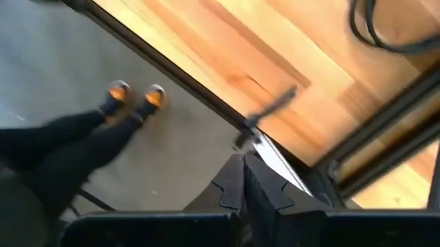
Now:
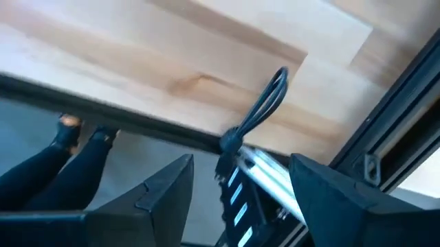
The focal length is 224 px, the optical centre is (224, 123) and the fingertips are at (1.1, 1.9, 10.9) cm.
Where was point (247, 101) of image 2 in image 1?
[269, 101]
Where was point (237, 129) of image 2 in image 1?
[258, 114]
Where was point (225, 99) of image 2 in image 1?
[257, 95]
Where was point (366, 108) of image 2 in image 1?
[343, 131]
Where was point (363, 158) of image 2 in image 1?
[332, 163]
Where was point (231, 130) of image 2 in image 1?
[254, 116]
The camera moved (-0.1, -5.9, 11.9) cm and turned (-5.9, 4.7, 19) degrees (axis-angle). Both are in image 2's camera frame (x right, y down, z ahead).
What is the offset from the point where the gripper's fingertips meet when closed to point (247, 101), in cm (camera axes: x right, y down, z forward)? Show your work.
Match in image 1: (269, 101)
Lens distortion: small
Without the rotation = (269, 101) rotated by (5.9, -4.7, -19) degrees = (238, 68)
Disparity in y = 68 - 101 = -33 px
Pixels from centre = 68 - 123 = -55 px
Depth = (focal length * move down - pixels from centre * move ahead) / disparity = (224 * (-5.9) - (-55) * 11.9) / (-33) = (-1321.6 - (-654.5)) / (-33) = -667.1 / (-33) = 20.2 cm
Right of the camera = (x - centre x) * depth / focal length = (247 - 224) * 20.2 / 224 = 2.1 cm
Down from the camera = (y - centre y) * depth / focal length = (101 - 123) * 20.2 / 224 = -2.0 cm
Offset = (right, down, depth) - fingertips = (2.1, -2.0, 20.2) - (1.1, 1.9, 10.9) = (1.0, -3.9, 9.3) cm
Is that point where the fingertips would close? no
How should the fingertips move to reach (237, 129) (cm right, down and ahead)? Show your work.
Match in image 1: (258, 114)
Lens distortion: small
Without the rotation = (258, 114) rotated by (5.9, -4.7, -19) degrees = (231, 84)
Disparity in y = 84 - 129 = -45 px
Pixels from centre = 84 - 123 = -39 px
Depth = (focal length * move down - pixels from centre * move ahead) / disparity = (224 * (-5.9) - (-39) * 11.9) / (-45) = (-1321.6 - (-464.1)) / (-45) = -857.5 / (-45) = 19.1 cm
Right of the camera = (x - centre x) * depth / focal length = (237 - 224) * 19.1 / 224 = 1.1 cm
Down from the camera = (y - centre y) * depth / focal length = (129 - 123) * 19.1 / 224 = 0.5 cm
Offset = (right, down, depth) - fingertips = (1.1, 0.5, 19.1) - (1.1, 1.9, 10.9) = (0.0, -1.4, 8.2) cm
Is that point where the fingertips would close? no
